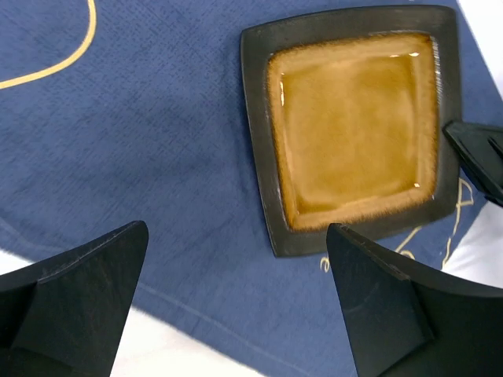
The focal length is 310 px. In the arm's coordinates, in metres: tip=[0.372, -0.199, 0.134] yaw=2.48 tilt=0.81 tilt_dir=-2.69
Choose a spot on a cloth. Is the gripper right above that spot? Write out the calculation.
Cloth: at (134, 133)
Going straight down, the gripper lands at: (187, 194)
Error right in the picture ≈ -0.037 m
Error up in the picture ≈ 0.047 m
Picture right, in the arm's axes = (cos(yaw), sin(yaw)) = (cos(2.48), sin(2.48)) = (-0.789, 0.614)
Picture up, in the arm's axes = (-sin(yaw), cos(yaw)) = (-0.614, -0.789)
Move = error right * picture right + error up * picture up = -0.037 * (-0.789, 0.614) + 0.047 * (-0.614, -0.789) = (0.000, -0.060) m
New position = tip + move = (0.372, -0.199) + (0.000, -0.060) = (0.372, -0.259) m
Distance to move = sqrt(0.000^2 + (-0.060)^2) = 0.060 m
Lined up (within 0.02 m)? 0.060 >= 0.02, so no
